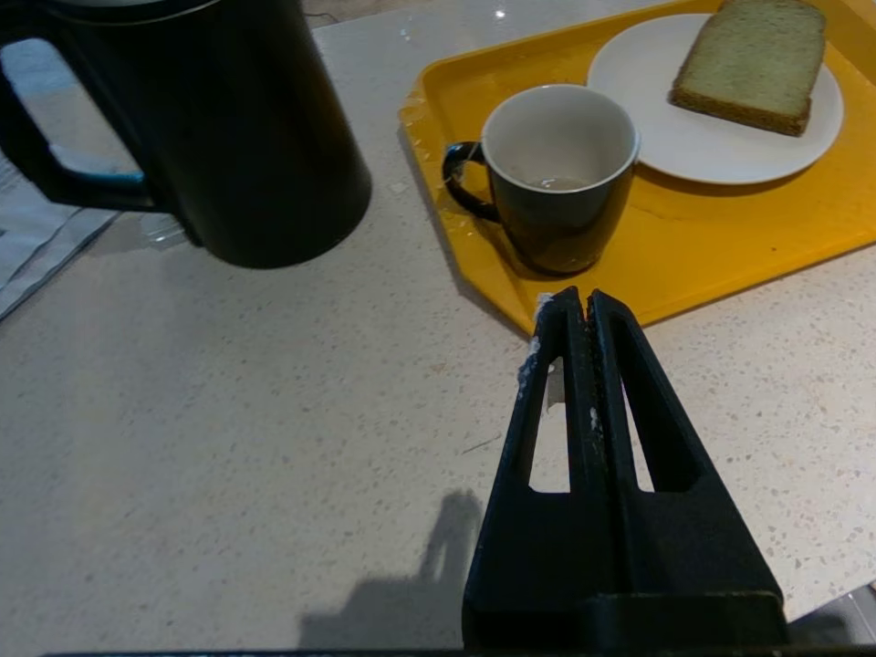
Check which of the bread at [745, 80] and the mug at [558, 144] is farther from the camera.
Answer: The bread.
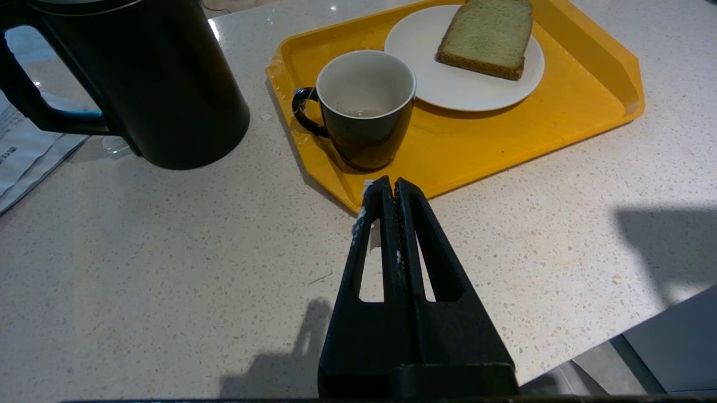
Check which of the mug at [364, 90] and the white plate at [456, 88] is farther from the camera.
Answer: The white plate.
